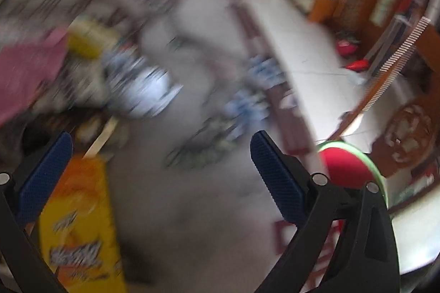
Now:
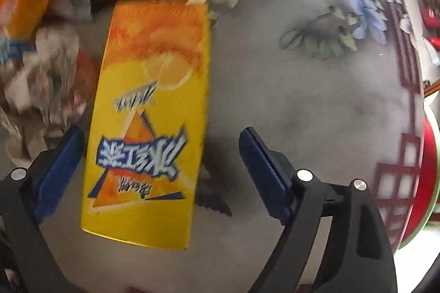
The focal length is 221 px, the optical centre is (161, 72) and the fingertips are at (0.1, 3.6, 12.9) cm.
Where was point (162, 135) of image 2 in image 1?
[87, 242]
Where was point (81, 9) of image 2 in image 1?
[14, 154]
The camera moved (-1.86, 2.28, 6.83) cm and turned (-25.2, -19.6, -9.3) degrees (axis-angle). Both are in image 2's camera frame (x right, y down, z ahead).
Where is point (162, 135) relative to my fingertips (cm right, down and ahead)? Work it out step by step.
In image 1: (87, 242)
Lens distortion: too large to triangulate
Depth by eye ≈ 9.9 cm
Right of the camera = (x - centre x) × depth / focal length = (162 - 161) × 9.9 / 221 = 0.0 cm
Down from the camera = (y - centre y) × depth / focal length = (135 - 72) × 9.9 / 221 = 2.8 cm
Offset = (right, down, depth) - fingertips = (0.0, 2.8, 9.9) - (0.1, 3.6, 12.9) = (-0.1, -0.8, -3.0) cm
If I closed now, would that point be between the fingertips? maybe
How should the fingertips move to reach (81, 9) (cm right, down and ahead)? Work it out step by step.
In image 1: (14, 154)
Lens distortion: too large to triangulate
Depth by eye ≈ 17.1 cm
Right of the camera ≈ -6.8 cm
Down from the camera ≈ -5.3 cm
Offset = (right, down, depth) - fingertips = (-6.8, -5.3, 17.1) - (0.1, 3.6, 12.9) = (-6.9, -8.9, 4.2) cm
If I closed now, would that point be between the fingertips? no
